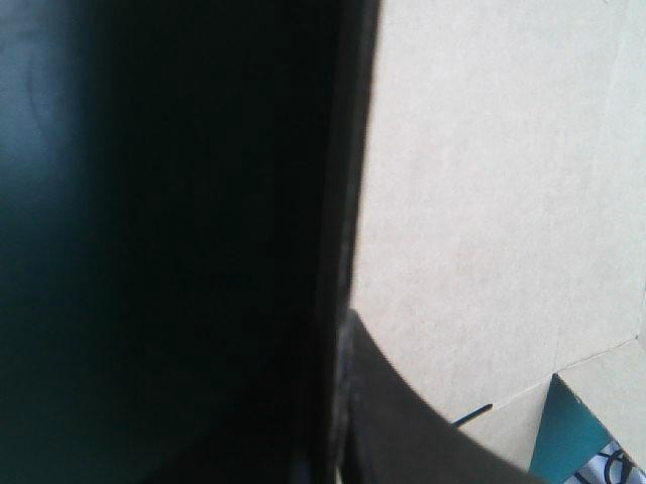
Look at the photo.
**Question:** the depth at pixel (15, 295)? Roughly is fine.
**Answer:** 11 cm

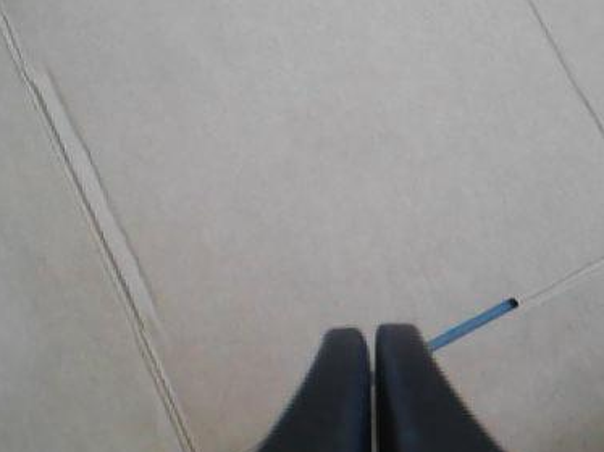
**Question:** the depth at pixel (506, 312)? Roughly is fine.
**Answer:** 27 cm

